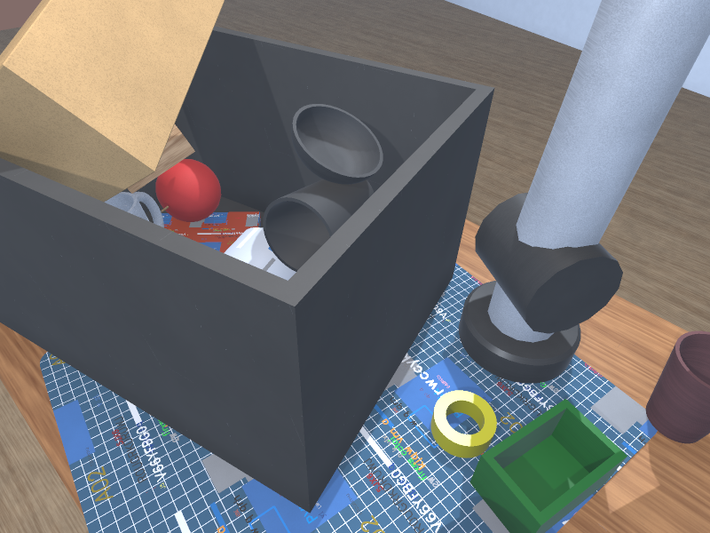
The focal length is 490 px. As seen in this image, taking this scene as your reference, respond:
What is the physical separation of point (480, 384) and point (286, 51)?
14.66 inches

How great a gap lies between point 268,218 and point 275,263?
0.040 m

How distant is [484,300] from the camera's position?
483mm

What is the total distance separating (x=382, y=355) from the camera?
0.388 metres

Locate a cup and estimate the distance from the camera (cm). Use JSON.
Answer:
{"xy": [303, 226], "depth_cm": 44.3}

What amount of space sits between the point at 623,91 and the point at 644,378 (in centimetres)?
29.3

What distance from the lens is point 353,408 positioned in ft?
1.201

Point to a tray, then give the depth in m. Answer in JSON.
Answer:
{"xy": [546, 469], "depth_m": 0.387}

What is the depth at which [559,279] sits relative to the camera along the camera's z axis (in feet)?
1.208

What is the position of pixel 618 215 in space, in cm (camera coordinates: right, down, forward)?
(114.5, -22.2, 211.1)

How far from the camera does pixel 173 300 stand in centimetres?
26.9

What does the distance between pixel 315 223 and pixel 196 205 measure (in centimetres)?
17.4

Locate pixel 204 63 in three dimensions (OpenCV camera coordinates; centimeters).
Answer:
(-16.8, -22.6, 54.2)

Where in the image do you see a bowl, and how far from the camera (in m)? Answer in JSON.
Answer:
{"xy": [335, 144], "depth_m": 0.444}

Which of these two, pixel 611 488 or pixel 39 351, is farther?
pixel 39 351

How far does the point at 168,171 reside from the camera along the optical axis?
544mm

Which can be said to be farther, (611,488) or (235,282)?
(611,488)

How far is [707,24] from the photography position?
0.273m

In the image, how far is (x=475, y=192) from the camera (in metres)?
2.215

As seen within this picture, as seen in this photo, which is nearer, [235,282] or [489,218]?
[235,282]
